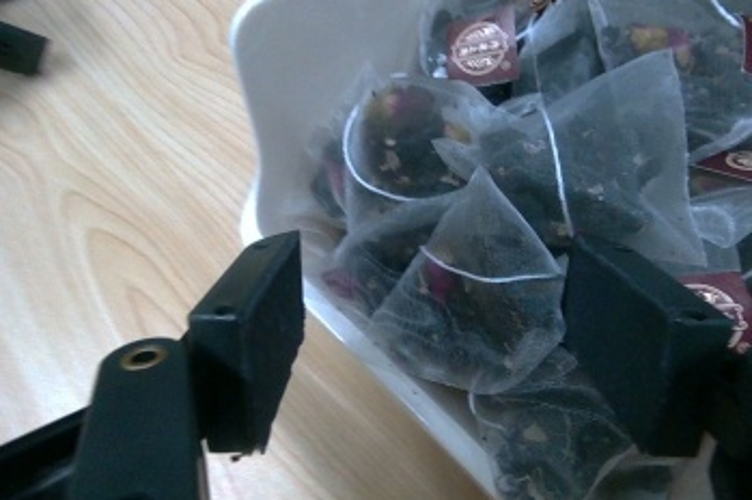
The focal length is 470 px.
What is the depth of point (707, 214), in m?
0.094
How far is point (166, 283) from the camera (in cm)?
19.5
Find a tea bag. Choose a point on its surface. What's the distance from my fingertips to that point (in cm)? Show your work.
Where the fingertips would meet: at (424, 272), depth ≈ 11.2 cm
Tea bag: at (468, 326), depth ≈ 10.5 cm
Forward = object depth − fingertip depth = 10.5 − 11.2 = -0.7 cm
Right of the fingertips ≈ 0.9 cm
Down from the fingertips ≈ 1.2 cm
Straight-line distance = √(forward² + right² + down²) = √((-0.7)² + 0.9² + 1.2²) = 1.7 cm
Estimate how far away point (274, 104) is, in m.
0.130
